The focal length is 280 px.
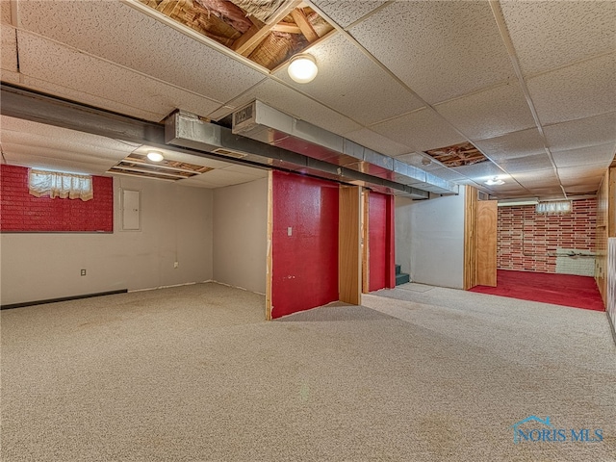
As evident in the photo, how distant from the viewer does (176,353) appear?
2709 mm

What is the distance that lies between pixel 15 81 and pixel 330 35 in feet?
7.12

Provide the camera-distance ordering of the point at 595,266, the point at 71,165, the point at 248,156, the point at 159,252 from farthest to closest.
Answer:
1. the point at 595,266
2. the point at 159,252
3. the point at 71,165
4. the point at 248,156

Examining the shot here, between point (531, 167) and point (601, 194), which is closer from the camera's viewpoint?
point (531, 167)

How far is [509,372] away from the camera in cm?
240

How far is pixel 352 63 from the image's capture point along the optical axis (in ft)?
5.71

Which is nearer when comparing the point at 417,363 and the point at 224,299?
the point at 417,363

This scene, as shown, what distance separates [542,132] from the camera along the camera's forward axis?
2797 mm

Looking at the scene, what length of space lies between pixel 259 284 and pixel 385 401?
3.68m

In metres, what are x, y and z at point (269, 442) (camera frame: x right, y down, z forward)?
(-0.22, 1.19, 1.60)

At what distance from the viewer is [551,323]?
3703 mm

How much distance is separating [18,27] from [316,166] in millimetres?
2706

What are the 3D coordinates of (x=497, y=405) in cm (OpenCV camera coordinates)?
(129, 120, 194)

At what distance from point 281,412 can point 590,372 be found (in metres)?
2.64

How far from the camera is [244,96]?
218 centimetres

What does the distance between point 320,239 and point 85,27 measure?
3.58 m

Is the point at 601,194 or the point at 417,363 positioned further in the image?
the point at 601,194

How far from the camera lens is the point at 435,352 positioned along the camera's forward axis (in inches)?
109

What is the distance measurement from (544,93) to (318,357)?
277 cm

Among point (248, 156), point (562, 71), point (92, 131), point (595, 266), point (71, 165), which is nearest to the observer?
point (562, 71)

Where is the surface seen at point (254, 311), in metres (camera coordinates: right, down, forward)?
(-0.78, 1.18, 4.15)

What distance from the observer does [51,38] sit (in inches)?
59.0

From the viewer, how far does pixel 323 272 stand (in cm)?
460
